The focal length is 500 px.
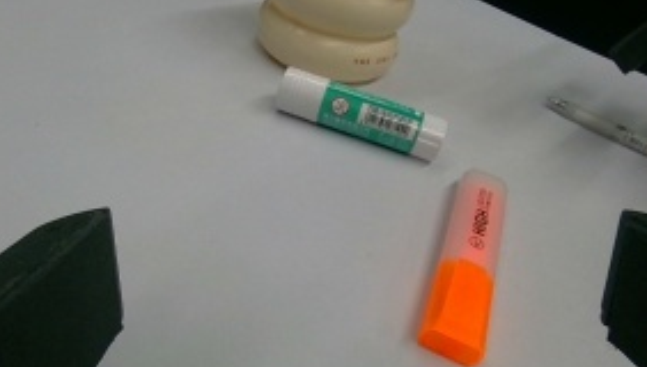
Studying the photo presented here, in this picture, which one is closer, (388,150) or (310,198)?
(310,198)

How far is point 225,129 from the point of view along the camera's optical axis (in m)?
0.272

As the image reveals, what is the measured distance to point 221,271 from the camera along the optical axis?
0.197m

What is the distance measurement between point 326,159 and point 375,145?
37mm

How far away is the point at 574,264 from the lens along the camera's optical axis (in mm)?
254

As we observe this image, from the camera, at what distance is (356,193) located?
256mm

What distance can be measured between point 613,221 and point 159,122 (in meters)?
0.264

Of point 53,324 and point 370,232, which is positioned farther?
point 370,232

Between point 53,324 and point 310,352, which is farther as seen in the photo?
point 310,352

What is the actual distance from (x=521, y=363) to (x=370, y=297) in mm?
65

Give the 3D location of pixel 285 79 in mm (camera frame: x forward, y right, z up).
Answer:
(287, -22, 60)

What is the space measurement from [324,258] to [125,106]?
13.9 cm

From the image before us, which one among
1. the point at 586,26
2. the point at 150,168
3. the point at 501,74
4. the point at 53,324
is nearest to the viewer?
the point at 53,324

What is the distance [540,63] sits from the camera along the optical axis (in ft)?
1.542

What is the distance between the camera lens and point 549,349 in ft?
0.677

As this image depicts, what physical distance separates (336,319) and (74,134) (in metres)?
0.155

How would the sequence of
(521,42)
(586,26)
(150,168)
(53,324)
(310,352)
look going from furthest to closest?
1. (586,26)
2. (521,42)
3. (150,168)
4. (310,352)
5. (53,324)

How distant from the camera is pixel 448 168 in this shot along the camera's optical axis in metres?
0.296

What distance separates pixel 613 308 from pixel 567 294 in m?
0.166

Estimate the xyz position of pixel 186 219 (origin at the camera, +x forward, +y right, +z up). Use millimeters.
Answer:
(215, -59, -15)

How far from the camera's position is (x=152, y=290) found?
183mm

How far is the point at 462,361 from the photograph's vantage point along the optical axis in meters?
0.187

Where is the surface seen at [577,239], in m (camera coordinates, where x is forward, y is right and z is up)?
(0.271, 0.138, -0.031)
